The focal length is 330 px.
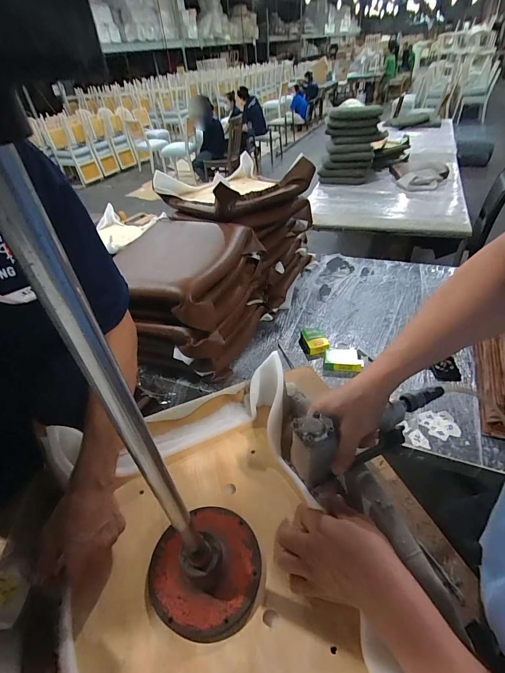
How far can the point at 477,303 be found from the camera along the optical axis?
0.384 meters

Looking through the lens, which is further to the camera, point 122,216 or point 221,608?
point 122,216

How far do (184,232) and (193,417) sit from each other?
84.5cm

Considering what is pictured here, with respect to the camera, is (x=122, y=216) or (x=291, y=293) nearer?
(x=291, y=293)

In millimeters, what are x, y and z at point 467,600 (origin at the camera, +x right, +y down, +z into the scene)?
(278, 343, 419)

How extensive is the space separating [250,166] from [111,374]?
1639 mm

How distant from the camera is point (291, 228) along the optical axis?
1.515 meters

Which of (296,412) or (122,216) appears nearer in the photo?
(296,412)

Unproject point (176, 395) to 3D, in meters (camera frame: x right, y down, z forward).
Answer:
(-0.281, 0.217, 1.201)

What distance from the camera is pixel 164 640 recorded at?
0.373 m

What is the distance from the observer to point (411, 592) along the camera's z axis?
1.014 feet

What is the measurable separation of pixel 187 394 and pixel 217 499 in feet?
2.380

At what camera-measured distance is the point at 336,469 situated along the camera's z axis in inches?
16.97

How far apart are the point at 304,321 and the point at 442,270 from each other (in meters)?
0.726

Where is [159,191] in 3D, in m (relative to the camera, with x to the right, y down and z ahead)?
(-0.383, -0.589, 1.371)

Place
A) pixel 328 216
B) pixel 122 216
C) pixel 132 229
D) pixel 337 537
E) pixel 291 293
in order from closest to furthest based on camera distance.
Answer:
pixel 337 537
pixel 291 293
pixel 132 229
pixel 122 216
pixel 328 216

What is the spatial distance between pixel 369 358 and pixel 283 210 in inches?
27.24

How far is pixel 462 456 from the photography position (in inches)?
34.54

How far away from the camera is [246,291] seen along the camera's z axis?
1.225 metres

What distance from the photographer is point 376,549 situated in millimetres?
347

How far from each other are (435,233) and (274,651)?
7.981 ft

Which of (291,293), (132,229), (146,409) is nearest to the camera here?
(146,409)

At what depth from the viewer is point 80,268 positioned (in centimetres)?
51.5
